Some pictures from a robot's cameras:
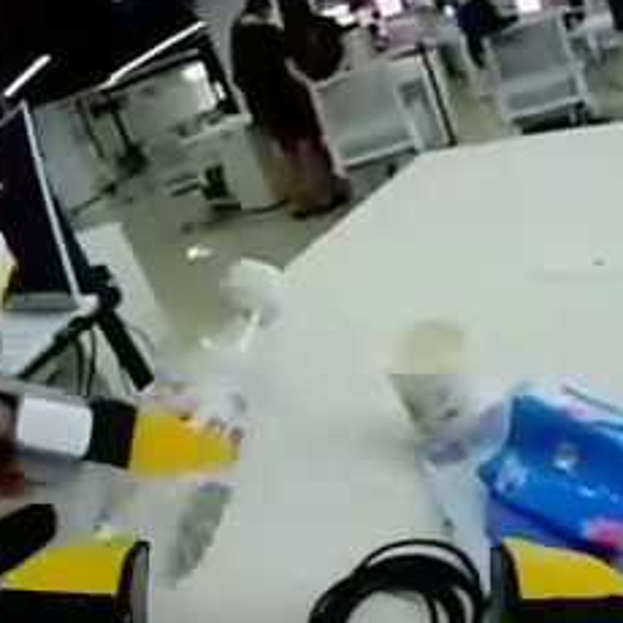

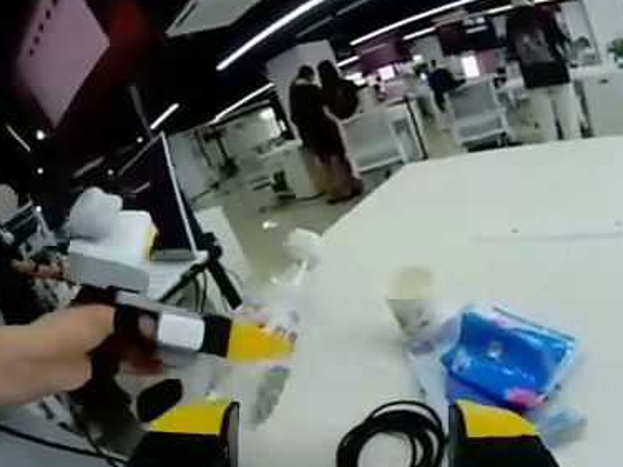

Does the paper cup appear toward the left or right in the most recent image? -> right
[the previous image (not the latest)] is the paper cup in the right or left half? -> right
